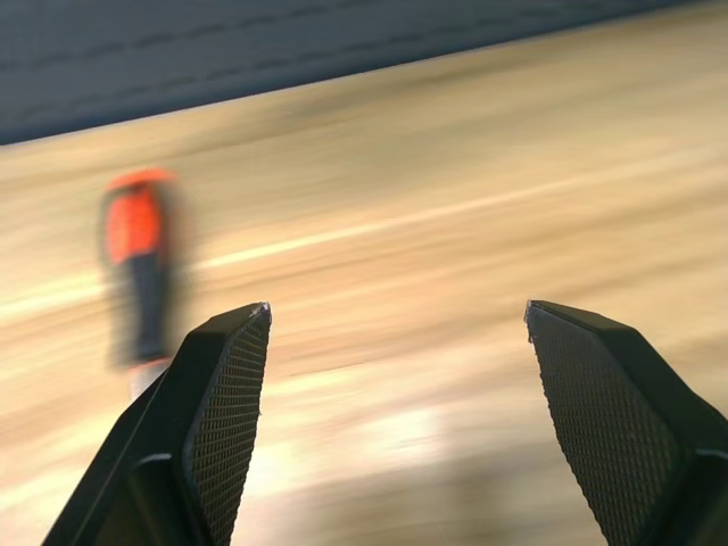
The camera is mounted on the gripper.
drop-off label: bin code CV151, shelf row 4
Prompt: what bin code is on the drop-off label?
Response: CV151

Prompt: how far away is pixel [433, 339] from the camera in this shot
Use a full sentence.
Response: From the lens, pixel [433, 339] is about 182mm away.

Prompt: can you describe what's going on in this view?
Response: a gripper with two dark, textured fingers is open above a light wooden surface. a blurry tool with an orange and black handle lies on the left, partly hidden by a finger. something dark grey runs along the top edge.

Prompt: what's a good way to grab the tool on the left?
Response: close the jaws around its handle

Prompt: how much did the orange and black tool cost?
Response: can't tell from a photo

